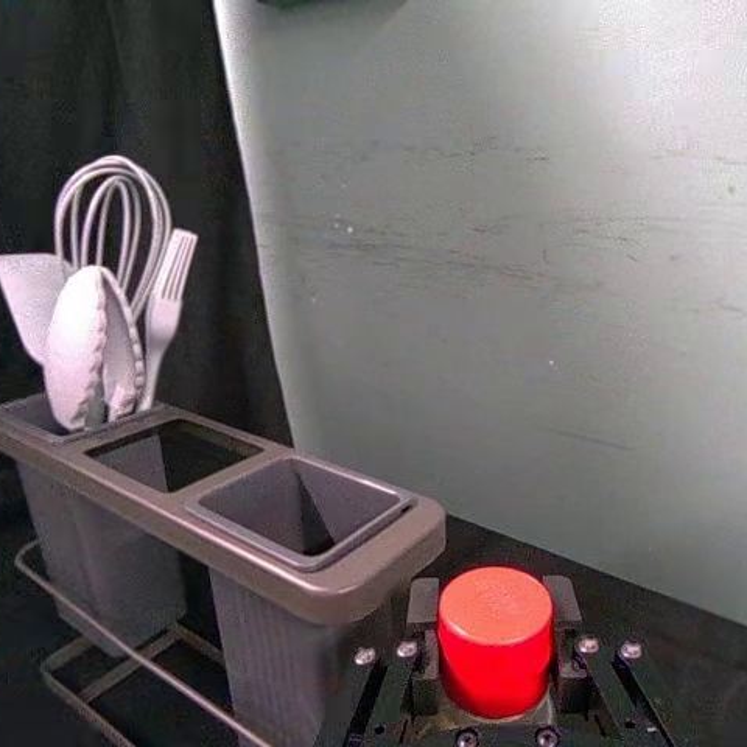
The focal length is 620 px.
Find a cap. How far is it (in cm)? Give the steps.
Position in the image: (497, 610)
Edges: (439, 642), (551, 642)
Span in pixels = 551 − 439 = 112 px
Physical span ≈ 2.5 cm
Depth = focal length × physical span ÷ span in pixels = 620 × 2.5 ÷ 112 = 13.8 cm
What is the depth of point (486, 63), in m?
0.684
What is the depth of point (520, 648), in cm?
13.2
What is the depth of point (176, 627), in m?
0.369
